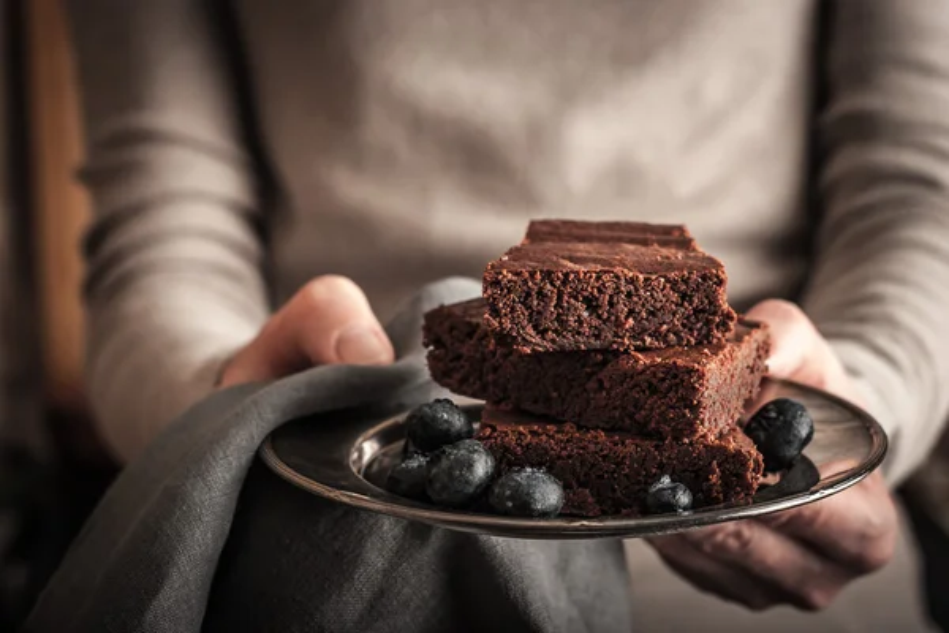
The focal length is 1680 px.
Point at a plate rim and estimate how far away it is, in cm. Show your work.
Pixel: (567, 521)
Endpoints: (277, 473), (880, 464)
Size in the image = √((880 − 277)² + (473 − 464)²) = 603 px
Real size ≈ 14.4 cm
Depth = focal length × real size / size in the image = 1680 × 14.4 / 603 = 40.1 cm
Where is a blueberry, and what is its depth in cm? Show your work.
Pixel: (780, 432)
Endpoints: (767, 470), (791, 401)
Size in the image = √((791 − 767)² + (470 − 401)²) = 73 px
Real size ≈ 2.0 cm
Depth = focal length × real size / size in the image = 1680 × 2.0 / 73 = 46.0 cm
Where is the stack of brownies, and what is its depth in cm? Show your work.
Pixel: (608, 366)
Endpoints: (443, 306), (759, 458)
Size in the image = √((759 − 443)² + (458 − 306)²) = 351 px
Real size ≈ 9.9 cm
Depth = focal length × real size / size in the image = 1680 × 9.9 / 351 = 47.4 cm
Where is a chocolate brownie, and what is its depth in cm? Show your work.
Pixel: (601, 379)
Endpoints: (431, 360), (756, 391)
Size in the image = √((756 − 431)² + (391 − 360)²) = 326 px
Real size ≈ 9.2 cm
Depth = focal length × real size / size in the image = 1680 × 9.2 / 326 = 47.4 cm
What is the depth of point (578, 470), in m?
0.461
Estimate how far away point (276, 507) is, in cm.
45.9
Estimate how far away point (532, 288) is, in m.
0.475
